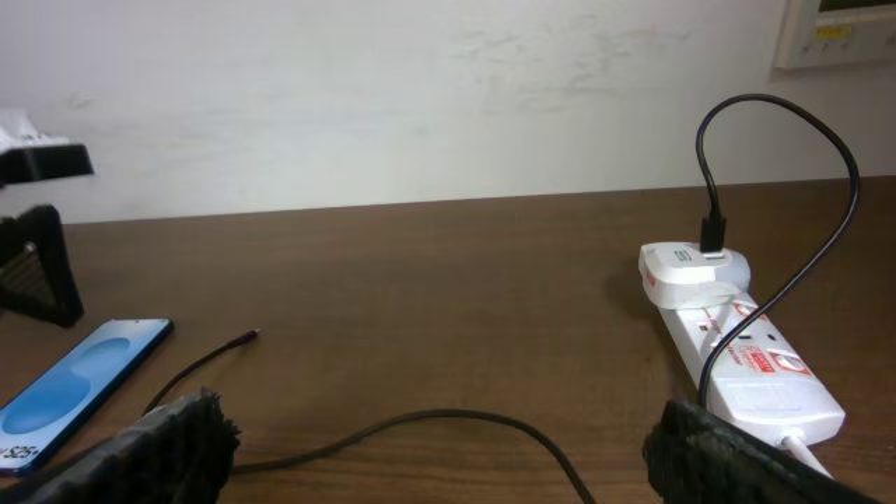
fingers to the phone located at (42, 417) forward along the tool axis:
179 mm
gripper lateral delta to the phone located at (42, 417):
299 mm to the left
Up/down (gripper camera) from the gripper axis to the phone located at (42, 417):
down
